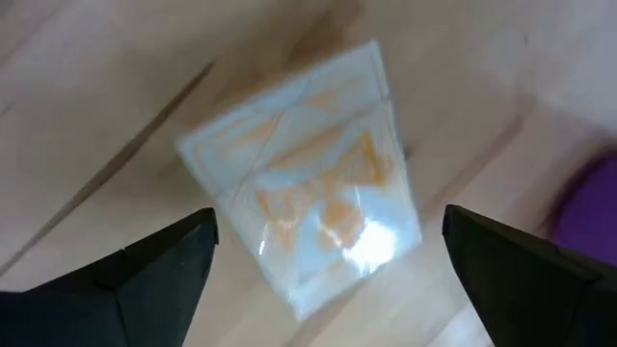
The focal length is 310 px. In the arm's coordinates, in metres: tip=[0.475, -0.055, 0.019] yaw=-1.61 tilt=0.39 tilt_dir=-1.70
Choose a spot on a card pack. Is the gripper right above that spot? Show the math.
Card pack: pixel (308, 222)
Going straight down, the gripper lands at: (329, 216)
Error right in the picture ≈ -0.008 m
Error up in the picture ≈ 0.000 m
Picture right, in the arm's axes = (cos(yaw), sin(yaw)) = (cos(-1.61), sin(-1.61)) = (-0.039, -0.999)
Picture up, in the arm's axes = (-sin(yaw), cos(yaw)) = (0.999, -0.039)
Move = error right × picture right + error up × picture up = -0.008 × (-0.039, -0.999) + 0.000 × (0.999, -0.039) = (0.000, 0.008) m
New position = tip + move = (0.475, -0.055) + (0.000, 0.008) = (0.475, -0.047) m
Length of the move = √(0.000² + 0.008²) = 0.008 m
Lined up (within 0.02 m)? 0.008 < 0.02, so yes
